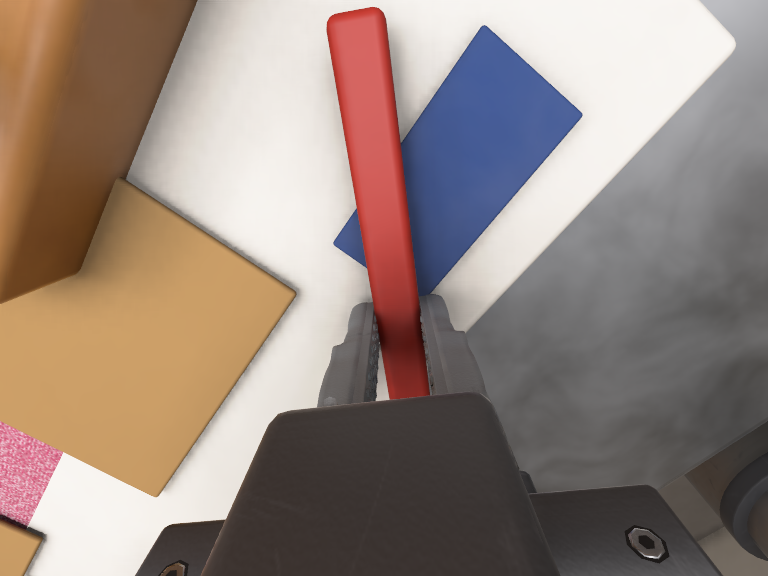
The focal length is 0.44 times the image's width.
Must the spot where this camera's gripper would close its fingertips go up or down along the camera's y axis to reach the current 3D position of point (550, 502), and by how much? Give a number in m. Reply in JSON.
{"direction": "down", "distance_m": 0.020}

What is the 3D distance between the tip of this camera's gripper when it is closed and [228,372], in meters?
0.096

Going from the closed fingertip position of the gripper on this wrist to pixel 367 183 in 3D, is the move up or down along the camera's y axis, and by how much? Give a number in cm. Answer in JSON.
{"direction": "up", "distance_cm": 5.1}

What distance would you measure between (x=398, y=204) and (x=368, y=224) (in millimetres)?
14

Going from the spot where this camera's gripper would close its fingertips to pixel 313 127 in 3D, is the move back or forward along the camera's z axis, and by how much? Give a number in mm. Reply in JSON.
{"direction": "back", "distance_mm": 23}

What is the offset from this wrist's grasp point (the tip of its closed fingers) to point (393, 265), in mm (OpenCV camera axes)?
(-3, -22, -24)

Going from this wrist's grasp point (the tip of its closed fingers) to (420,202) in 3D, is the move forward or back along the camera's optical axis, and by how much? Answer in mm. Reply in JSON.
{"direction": "back", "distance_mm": 20}

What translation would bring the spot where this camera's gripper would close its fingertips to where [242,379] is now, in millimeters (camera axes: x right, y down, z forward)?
(-85, 38, 27)

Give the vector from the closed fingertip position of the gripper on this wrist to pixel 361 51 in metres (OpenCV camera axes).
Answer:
(-0.014, -0.090, -0.052)

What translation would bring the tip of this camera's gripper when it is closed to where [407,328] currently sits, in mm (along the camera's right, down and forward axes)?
(3, 5, -14)

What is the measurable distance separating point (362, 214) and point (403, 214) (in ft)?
0.052

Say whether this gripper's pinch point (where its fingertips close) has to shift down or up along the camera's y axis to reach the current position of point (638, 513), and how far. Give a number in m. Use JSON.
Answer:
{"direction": "down", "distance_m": 0.020}

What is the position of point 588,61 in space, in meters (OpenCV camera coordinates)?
(0.075, -0.083, 0.131)

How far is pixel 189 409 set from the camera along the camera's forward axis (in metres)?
0.197

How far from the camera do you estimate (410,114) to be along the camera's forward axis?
5.54 inches

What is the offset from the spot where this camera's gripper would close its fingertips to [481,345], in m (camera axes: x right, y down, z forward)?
(0.046, 0.018, 0.024)

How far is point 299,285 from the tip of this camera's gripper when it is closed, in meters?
0.050

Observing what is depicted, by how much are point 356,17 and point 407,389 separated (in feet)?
0.477

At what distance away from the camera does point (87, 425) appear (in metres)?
0.207

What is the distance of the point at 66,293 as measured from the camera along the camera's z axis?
17.4cm
